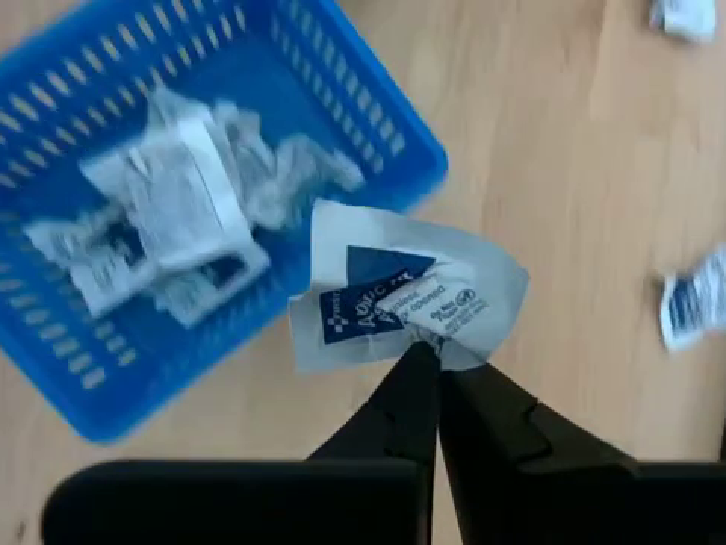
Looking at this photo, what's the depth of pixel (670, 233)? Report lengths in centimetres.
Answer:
About 25.2 cm.
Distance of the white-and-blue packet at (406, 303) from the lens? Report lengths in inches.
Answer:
About 3.8 in.
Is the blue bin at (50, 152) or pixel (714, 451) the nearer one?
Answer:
The blue bin at (50, 152).
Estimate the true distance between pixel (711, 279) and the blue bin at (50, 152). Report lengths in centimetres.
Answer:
About 31.7 cm.
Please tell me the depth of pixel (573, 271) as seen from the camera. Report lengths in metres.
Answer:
About 0.242 m.
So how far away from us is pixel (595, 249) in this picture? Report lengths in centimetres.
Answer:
About 24.4 cm.
